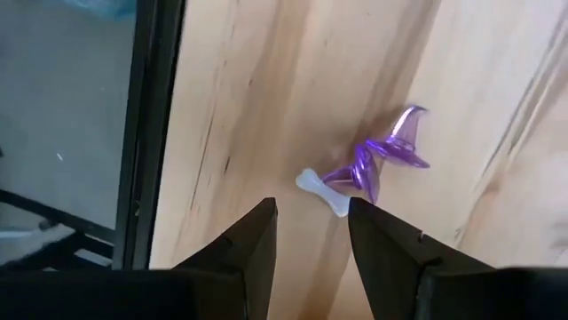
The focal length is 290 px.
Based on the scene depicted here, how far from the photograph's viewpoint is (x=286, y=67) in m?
0.112

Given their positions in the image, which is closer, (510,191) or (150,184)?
(510,191)

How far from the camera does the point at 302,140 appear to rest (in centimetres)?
11.7

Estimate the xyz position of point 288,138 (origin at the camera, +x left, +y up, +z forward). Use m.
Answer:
(0.000, 0.009, 0.118)

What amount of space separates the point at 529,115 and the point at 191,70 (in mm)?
129

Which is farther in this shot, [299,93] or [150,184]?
[150,184]

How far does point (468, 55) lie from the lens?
0.099m

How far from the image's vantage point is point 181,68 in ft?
0.397

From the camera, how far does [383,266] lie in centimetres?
7.5

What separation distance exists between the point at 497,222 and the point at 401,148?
0.152 feet

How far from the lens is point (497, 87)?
0.100m

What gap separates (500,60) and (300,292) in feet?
0.400

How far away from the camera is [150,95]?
0.126 meters

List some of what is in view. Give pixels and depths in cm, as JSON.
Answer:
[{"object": "black frame rail", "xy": [146, 133], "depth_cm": 13.1}, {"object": "small white bone", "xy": [323, 192], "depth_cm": 12.0}, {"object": "purple hat-shaped trinket", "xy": [397, 148], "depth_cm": 11.0}]

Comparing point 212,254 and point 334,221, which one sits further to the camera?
point 334,221

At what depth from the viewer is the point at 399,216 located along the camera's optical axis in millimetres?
116

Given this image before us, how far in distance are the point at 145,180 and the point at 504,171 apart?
0.152 metres

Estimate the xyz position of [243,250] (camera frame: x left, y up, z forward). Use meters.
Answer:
(0.010, -0.020, 0.065)
